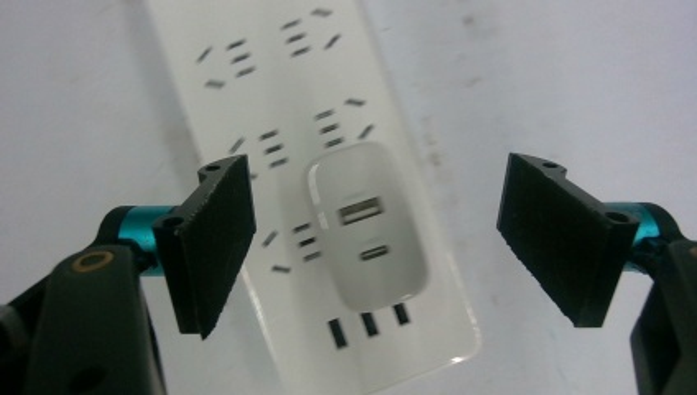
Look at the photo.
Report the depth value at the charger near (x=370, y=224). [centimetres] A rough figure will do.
Depth: 15 centimetres.

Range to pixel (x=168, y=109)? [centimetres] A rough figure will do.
The depth is 18 centimetres.

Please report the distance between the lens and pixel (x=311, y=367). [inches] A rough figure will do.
That's 6 inches.

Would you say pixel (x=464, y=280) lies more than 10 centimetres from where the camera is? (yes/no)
yes

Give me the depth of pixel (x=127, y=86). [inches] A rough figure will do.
Pixel (x=127, y=86) sits about 7 inches away.

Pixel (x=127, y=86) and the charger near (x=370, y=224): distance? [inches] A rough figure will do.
I get 6 inches.

